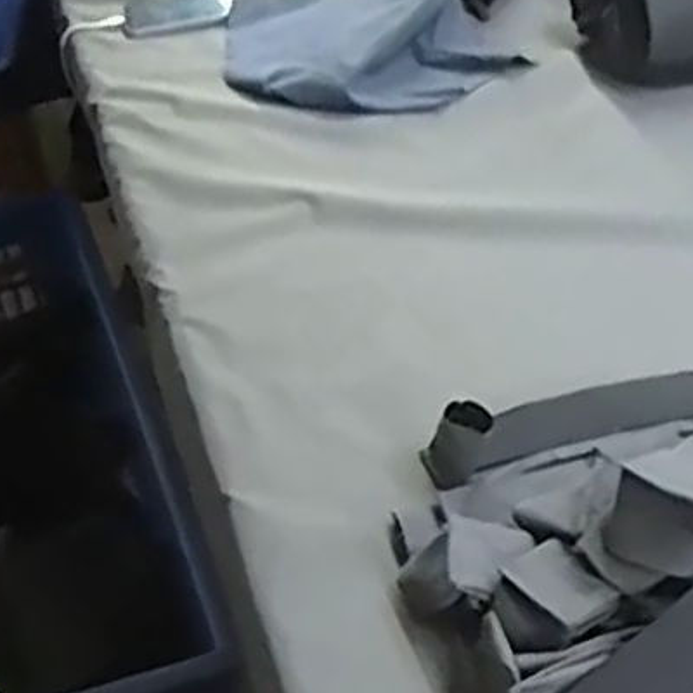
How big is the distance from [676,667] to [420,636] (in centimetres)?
13.3

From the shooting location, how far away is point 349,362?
75.9cm

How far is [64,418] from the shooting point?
127.5 cm

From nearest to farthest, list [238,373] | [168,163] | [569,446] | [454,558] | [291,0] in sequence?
[454,558], [569,446], [238,373], [168,163], [291,0]

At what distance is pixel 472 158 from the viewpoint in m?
0.929

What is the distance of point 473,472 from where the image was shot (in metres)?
0.645

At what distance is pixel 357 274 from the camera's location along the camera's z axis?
811mm

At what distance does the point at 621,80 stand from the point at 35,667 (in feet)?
2.644

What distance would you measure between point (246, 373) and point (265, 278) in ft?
0.333

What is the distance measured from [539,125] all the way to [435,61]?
16.0cm

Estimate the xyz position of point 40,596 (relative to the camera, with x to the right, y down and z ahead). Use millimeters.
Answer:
(-319, 262, 1070)

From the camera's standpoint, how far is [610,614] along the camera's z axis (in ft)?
1.761

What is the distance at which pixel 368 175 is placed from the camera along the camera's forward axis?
0.913 meters

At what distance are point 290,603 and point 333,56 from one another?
1.989 feet

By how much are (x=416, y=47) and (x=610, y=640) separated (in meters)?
0.724

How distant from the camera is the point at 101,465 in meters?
1.288

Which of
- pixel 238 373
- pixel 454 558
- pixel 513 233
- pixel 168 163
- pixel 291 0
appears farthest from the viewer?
pixel 291 0

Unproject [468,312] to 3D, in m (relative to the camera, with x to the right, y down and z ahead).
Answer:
(0.084, -0.022, 0.781)

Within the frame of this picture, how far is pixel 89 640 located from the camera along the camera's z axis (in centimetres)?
108.1

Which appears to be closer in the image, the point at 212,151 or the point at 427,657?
the point at 427,657

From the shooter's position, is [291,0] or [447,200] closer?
[447,200]

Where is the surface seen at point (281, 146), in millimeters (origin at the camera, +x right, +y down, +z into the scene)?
(-60, -176, 970)

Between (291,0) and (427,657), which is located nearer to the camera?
(427,657)
